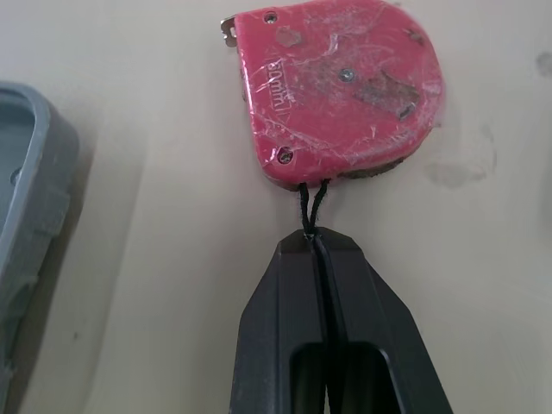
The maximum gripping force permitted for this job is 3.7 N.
Find the distance between the tape measure near <341, 82> and the camera. Answer in a sentence. The distance from the camera to the tape measure near <341, 82> is 9.9 cm.
Measure the straight-line distance from the point at <179, 54> to the tape measure near <341, 82>. Answer in a sentence. In the real scene, the point at <179, 54> and the tape measure near <341, 82> are separated by 6.2 cm, point to point.
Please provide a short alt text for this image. A worn pink tape measure lies on a pale surface.
What is the distance between the camera and the point at <410, 120>? Answer in a sentence. Along the camera's viewing axis, the point at <410, 120> is 9.7 cm out.
I'd like the distance from the camera to the point at <179, 54>. Answer in a sentence. The camera is separated from the point at <179, 54> by 12.3 cm.
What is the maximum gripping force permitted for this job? The maximum gripping force permitted is 3.7 N.
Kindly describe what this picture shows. A scuffed pink tape measure with a black cord loop rests on a pale surface in front of a black gripper, with the edge of a grey plastic container at the left.
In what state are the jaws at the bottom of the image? Closed together
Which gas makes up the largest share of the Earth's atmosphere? Nitrogen makes up the largest share of the Earth's atmosphere.
